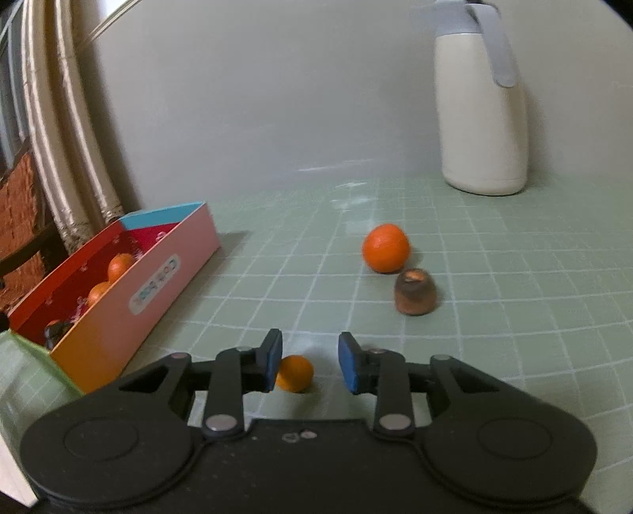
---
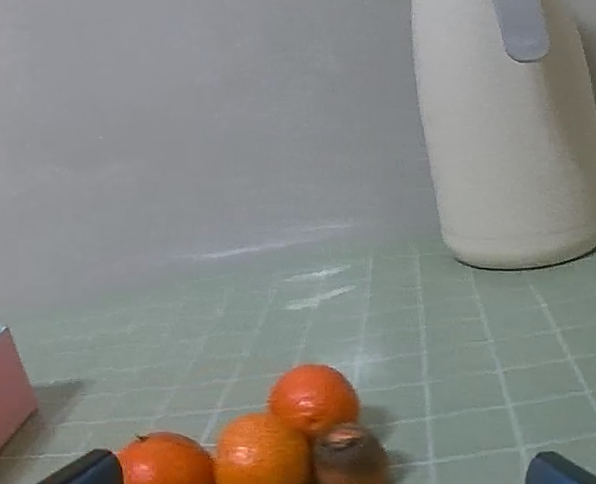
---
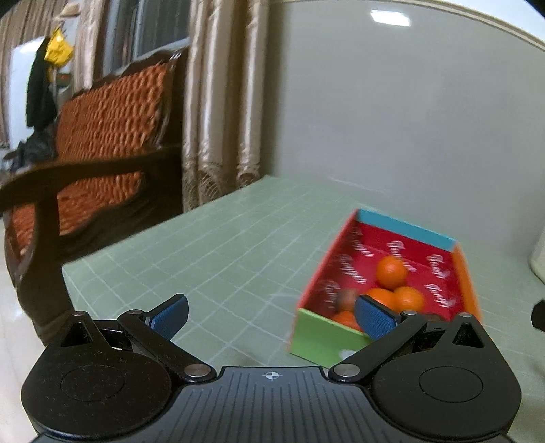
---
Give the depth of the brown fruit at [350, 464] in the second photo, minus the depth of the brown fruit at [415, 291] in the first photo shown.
1.6 in
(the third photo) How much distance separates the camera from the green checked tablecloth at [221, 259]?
12.5 in
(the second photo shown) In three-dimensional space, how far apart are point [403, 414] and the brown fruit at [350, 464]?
2.6 in
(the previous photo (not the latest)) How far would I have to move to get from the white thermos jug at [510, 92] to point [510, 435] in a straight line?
8.8 in
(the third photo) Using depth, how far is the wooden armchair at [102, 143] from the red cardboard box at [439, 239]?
45.3 in
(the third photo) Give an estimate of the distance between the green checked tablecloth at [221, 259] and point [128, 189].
24.0 in
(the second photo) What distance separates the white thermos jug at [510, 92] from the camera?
14.5 in
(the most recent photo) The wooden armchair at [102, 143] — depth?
33.1 in
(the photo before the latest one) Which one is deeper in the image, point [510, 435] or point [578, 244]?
point [578, 244]
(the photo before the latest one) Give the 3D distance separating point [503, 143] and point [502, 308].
4.2 in
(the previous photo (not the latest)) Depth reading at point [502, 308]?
14.0 in
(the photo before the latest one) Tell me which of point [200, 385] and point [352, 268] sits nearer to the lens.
point [200, 385]
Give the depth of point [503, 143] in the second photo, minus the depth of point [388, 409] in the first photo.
12.6 in
